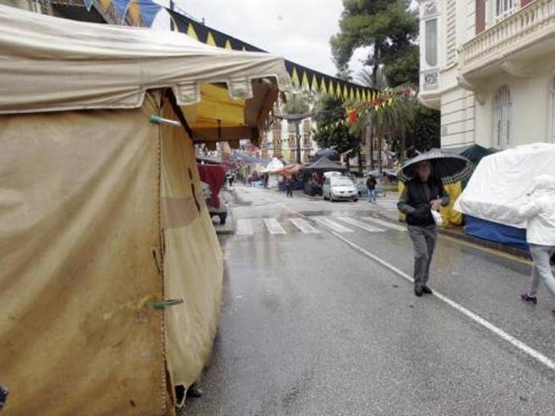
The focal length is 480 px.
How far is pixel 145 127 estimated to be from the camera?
324cm

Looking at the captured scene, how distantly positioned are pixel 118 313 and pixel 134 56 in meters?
1.69

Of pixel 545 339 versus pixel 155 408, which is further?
pixel 545 339

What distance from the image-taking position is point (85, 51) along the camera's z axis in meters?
3.10

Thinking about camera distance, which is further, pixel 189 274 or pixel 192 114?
pixel 192 114

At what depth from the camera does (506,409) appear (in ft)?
11.0

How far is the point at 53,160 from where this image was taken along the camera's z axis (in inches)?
122

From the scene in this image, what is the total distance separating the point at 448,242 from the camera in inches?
466

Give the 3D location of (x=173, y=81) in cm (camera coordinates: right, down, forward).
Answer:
(-69, -84, 320)

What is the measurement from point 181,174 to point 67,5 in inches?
301

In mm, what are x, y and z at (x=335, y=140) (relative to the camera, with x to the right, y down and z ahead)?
(6169, -7196, 51024)

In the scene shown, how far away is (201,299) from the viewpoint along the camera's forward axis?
421 centimetres

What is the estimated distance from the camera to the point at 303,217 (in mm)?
19977

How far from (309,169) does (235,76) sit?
117 ft

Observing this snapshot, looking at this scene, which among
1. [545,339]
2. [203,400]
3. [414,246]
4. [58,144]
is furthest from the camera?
[414,246]

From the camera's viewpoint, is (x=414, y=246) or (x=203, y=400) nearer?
(x=203, y=400)

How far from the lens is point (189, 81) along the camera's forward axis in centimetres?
321

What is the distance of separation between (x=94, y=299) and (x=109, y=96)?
1321 millimetres

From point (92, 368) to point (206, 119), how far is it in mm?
3934

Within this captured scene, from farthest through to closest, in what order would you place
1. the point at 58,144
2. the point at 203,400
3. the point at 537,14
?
the point at 537,14
the point at 203,400
the point at 58,144

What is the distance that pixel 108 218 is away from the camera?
125 inches

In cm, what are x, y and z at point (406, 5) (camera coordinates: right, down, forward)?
(1097, -1722, 4037)

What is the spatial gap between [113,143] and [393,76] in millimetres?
41471
